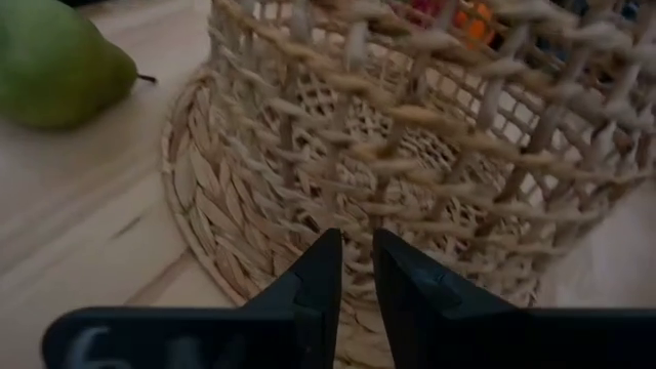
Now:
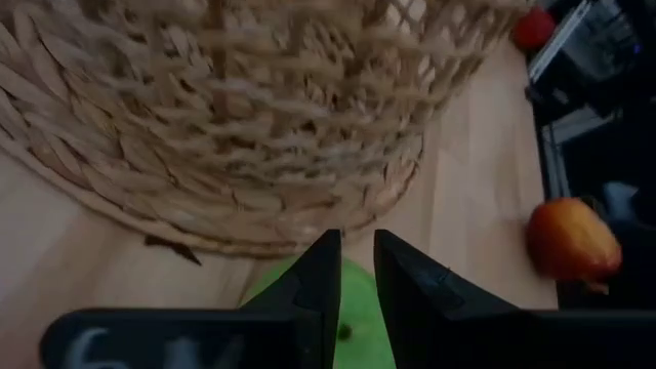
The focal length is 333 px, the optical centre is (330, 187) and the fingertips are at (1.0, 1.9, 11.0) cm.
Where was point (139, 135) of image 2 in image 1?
[287, 256]
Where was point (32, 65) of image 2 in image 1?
[224, 199]
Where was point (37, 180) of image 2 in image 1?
[215, 288]
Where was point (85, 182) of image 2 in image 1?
[246, 295]
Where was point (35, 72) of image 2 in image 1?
[225, 204]
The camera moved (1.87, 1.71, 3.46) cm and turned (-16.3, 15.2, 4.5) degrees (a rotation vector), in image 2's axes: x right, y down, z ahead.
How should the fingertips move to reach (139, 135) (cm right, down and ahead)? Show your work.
In image 1: (287, 256)
Lens distortion: small
Without the rotation = (287, 256) rotated by (16.3, -15.2, -4.5) degrees = (195, 168)
Shift in x = 195 - 139 = 56 px
Pixels from centre = 195 - 330 = -135 px
Depth = (focal length × move right - pixels from centre × move ahead) / shift = (333 × 1.87 - (-135) × 3.46) / 56 = (622.71 - (-467.1)) / 56 = 1089.81 / 56 = 19.5 cm
Right of the camera = (x - centre x) × depth / focal length = (139 - 330) × 19.5 / 333 = -11.2 cm
Down from the camera = (y - centre y) × depth / focal length = (135 - 187) × 19.5 / 333 = -3.0 cm
From the fingertips = (right, down, depth) - fingertips = (-11.2, -3.0, 19.5) - (1.0, 1.9, 11.0) = (-12.2, -4.9, 8.5) cm
Would closing now pinch that exact spot? no
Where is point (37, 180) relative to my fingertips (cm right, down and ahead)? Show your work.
In image 1: (215, 288)
Lens distortion: small
Without the rotation = (215, 288) rotated by (16.3, -15.2, -4.5) degrees = (118, 210)
Shift in x = 118 - 37 = 81 px
Pixels from centre = 118 - 330 = -212 px
Depth = (focal length × move right - pixels from centre × move ahead) / shift = (333 × 1.87 - (-212) × 3.46) / 81 = (622.71 - (-733.52)) / 81 = 1356.23 / 81 = 16.7 cm
Right of the camera ≈ -14.9 cm
Down from the camera ≈ -0.3 cm
From the fingertips = (right, down, depth) - fingertips = (-14.9, -0.3, 16.7) - (1.0, 1.9, 11.0) = (-15.9, -2.2, 5.7) cm
Would closing now pinch that exact spot? no
